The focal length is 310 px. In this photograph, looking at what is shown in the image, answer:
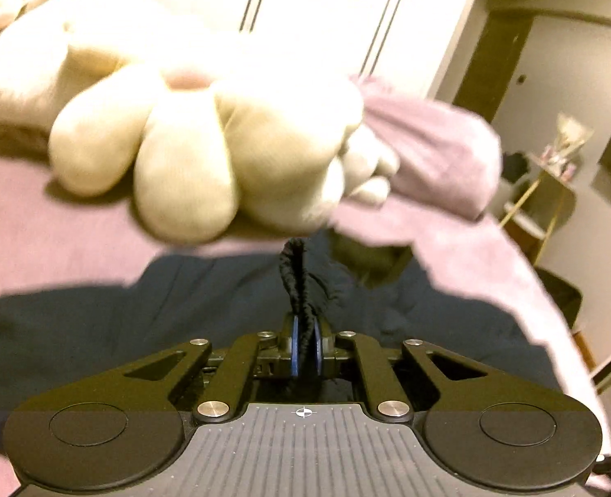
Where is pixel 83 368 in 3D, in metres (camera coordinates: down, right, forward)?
(0.093, -0.171, 0.177)

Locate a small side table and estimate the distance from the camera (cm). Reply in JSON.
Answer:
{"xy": [547, 196], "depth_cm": 169.3}

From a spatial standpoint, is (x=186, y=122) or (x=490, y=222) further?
(x=490, y=222)

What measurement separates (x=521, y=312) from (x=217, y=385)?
1.976 ft

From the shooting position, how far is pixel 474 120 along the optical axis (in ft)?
2.25

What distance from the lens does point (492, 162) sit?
2.215 ft

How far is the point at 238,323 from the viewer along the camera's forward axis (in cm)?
27.3

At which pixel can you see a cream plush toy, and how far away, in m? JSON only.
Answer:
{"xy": [204, 138], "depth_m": 0.369}

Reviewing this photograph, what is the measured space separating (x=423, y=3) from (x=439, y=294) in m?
1.94

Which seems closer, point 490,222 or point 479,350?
point 479,350

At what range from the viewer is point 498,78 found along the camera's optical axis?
2.41 metres

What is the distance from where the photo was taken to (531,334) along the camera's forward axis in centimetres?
43.1

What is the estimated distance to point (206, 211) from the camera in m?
0.39

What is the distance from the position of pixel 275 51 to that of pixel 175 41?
0.17 meters

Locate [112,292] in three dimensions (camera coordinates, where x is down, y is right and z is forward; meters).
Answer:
(0.042, -0.183, 0.246)

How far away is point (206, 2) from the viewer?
4.095 ft

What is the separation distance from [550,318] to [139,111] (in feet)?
2.79

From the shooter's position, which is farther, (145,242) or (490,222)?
(490,222)

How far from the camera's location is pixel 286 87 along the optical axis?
0.38 metres
